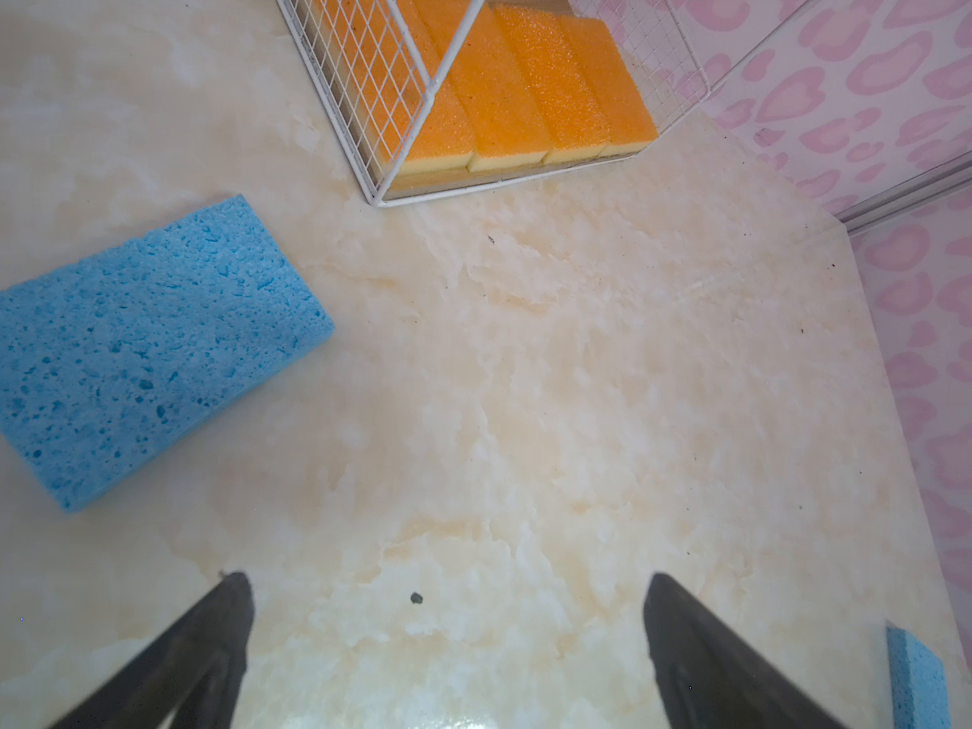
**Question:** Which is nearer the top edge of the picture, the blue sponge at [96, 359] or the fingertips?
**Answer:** the blue sponge at [96, 359]

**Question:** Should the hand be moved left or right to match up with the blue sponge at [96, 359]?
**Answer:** left

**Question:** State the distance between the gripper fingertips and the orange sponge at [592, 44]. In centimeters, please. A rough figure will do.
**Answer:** 43

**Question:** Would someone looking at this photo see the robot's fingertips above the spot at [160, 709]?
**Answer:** yes

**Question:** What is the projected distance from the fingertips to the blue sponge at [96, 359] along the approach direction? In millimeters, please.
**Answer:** 81

